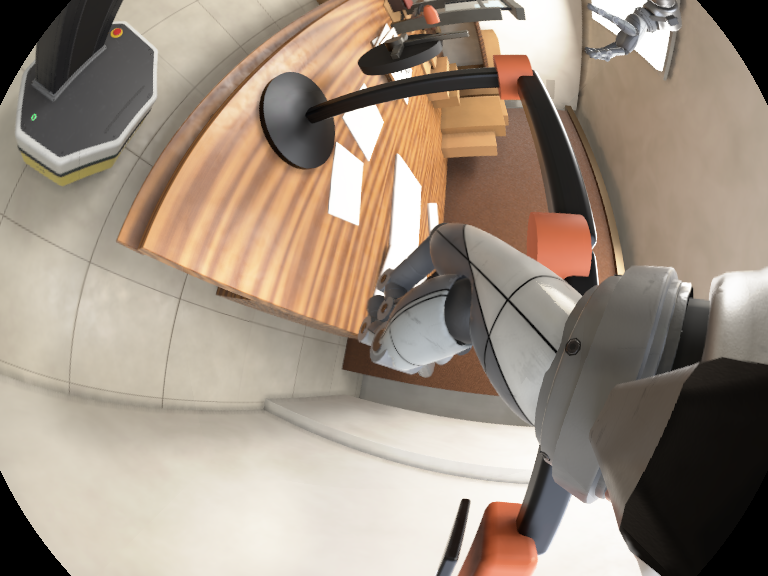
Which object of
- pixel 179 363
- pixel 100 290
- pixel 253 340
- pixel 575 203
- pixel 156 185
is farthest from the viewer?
pixel 253 340

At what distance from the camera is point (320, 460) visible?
32.74 inches

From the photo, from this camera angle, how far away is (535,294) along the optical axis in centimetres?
6.1

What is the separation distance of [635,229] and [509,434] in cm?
192.6

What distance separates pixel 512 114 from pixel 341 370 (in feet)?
10.893

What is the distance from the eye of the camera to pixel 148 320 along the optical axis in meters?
0.717

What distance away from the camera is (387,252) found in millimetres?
1014

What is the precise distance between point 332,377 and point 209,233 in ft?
5.974

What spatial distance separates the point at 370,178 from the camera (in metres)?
0.846

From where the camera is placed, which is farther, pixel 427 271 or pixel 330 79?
pixel 330 79

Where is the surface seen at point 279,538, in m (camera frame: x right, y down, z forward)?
(-0.228, 0.547, 0.333)

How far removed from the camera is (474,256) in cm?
8.9

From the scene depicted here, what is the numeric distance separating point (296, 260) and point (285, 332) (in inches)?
42.37

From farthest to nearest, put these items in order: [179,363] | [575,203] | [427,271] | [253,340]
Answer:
[253,340]
[179,363]
[575,203]
[427,271]

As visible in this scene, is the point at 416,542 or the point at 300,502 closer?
the point at 416,542

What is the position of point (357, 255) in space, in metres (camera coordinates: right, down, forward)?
(-0.084, -0.103, 0.802)

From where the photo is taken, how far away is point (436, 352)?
9.5cm

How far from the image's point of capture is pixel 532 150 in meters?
2.032

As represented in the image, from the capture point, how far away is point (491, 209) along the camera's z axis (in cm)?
202.4

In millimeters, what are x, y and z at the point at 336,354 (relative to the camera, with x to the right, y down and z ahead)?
(-387, 542, 2017)

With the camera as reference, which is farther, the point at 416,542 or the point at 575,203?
the point at 416,542

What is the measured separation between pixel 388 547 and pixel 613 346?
684mm

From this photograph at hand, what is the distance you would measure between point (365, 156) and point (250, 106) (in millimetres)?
480
